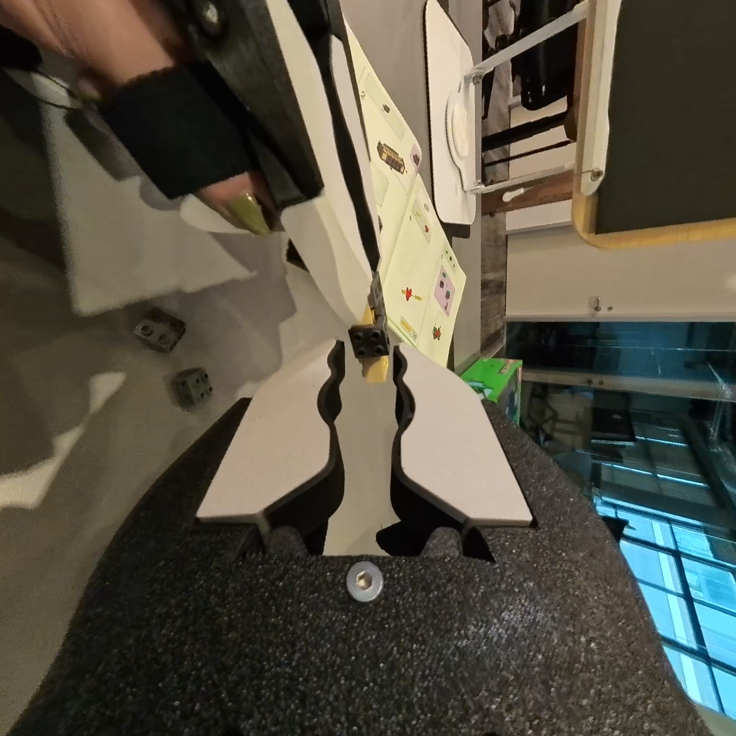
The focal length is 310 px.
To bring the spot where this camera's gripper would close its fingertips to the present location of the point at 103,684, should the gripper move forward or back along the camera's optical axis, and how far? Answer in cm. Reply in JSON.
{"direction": "back", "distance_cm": 10.4}

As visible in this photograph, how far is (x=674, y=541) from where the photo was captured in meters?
4.08

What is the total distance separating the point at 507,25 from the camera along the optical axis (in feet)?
8.54

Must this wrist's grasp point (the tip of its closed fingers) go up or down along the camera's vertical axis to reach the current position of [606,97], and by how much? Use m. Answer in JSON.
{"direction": "up", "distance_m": 0.259}

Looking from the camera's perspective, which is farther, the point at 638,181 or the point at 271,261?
the point at 638,181

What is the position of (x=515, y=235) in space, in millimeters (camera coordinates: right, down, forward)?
(1635, -1461, 3417)

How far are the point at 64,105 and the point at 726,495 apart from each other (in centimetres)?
627.1

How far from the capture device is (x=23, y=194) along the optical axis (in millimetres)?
114

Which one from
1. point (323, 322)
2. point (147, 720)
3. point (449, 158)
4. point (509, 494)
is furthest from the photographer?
point (449, 158)

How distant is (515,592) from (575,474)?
14.521 feet

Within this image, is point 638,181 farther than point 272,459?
Yes

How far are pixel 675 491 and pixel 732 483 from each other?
0.56m

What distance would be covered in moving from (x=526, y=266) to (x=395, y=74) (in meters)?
3.67

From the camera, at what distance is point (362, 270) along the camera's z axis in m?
0.11

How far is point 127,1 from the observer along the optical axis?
0.07 metres

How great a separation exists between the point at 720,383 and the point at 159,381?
14.185 feet

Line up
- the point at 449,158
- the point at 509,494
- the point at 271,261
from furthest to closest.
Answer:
1. the point at 449,158
2. the point at 271,261
3. the point at 509,494

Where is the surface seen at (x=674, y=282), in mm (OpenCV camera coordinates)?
(2757, -767, 2778)

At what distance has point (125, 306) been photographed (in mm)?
142

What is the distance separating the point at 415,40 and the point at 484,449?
1.450 ft

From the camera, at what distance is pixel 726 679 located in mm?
3018

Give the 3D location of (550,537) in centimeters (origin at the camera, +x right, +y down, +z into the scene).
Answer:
(3.5, 3.3, 6.0)

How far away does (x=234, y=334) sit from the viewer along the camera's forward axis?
0.19 metres

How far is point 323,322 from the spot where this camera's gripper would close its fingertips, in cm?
11.5

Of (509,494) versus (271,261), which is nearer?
(509,494)

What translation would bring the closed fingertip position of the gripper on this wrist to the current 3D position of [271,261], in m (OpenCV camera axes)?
(-0.064, -0.061, 0.061)

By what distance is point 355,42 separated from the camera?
9.73 inches
